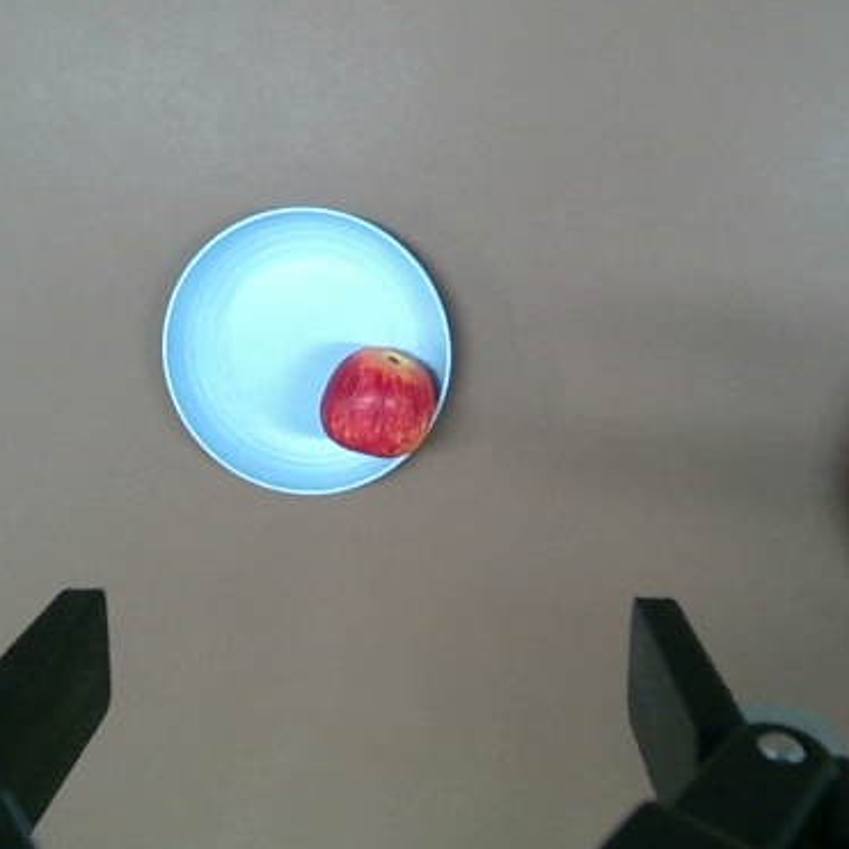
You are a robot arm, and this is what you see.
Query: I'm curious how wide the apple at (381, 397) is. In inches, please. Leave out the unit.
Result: 2.7
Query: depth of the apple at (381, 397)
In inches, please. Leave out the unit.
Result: 22.2
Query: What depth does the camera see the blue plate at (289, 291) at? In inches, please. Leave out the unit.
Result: 24.3
